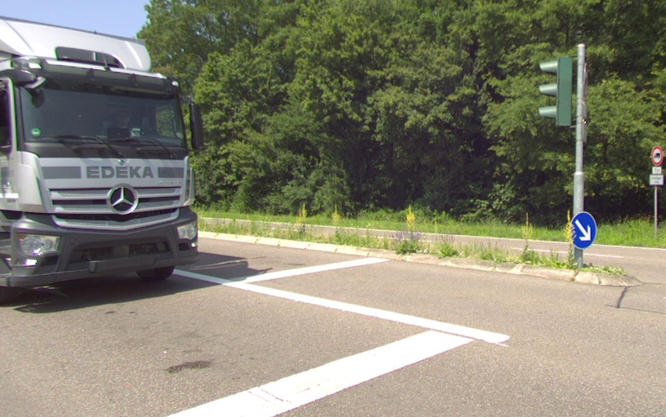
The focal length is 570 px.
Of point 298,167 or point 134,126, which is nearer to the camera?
point 134,126

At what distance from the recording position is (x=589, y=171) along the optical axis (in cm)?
2204

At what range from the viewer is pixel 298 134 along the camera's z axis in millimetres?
38966

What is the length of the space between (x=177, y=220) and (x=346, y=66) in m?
24.4

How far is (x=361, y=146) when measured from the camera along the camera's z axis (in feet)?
112

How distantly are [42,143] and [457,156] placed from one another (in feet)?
76.9

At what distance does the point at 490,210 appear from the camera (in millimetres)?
29510

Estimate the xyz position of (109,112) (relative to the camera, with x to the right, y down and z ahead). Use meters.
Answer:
(-3.44, -1.46, 9.24)

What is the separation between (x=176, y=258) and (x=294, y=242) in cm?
516

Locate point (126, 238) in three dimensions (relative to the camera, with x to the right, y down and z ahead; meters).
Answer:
(-2.76, 0.38, 8.12)

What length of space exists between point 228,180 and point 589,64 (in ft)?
91.3

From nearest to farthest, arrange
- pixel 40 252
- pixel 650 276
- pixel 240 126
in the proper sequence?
pixel 40 252, pixel 650 276, pixel 240 126

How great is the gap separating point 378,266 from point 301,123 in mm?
30130

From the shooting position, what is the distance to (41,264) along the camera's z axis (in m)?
7.44

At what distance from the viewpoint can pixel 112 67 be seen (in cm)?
995

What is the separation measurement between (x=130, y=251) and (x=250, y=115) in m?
40.3

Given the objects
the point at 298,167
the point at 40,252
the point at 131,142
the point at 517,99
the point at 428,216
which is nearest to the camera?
the point at 40,252

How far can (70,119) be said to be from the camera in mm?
9471

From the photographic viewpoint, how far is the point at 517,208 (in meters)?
28.1

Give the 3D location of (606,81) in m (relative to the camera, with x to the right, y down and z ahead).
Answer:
(11.42, -5.13, 22.26)

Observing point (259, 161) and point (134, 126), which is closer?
point (134, 126)

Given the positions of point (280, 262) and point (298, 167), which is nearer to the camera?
point (280, 262)

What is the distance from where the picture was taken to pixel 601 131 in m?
21.7
